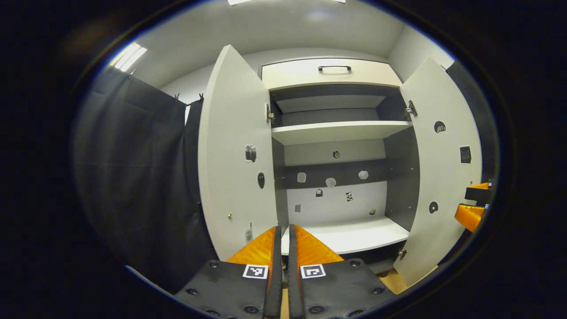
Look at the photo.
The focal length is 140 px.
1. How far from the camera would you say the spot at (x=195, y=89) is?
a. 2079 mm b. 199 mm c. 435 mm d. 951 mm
d. 951 mm
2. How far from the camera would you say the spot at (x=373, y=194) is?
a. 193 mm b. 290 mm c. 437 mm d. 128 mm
c. 437 mm
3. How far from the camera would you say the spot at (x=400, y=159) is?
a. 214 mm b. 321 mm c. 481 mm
b. 321 mm
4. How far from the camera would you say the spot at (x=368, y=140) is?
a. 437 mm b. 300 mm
a. 437 mm
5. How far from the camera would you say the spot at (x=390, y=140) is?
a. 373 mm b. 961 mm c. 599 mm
a. 373 mm
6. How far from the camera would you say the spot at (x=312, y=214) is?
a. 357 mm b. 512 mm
b. 512 mm
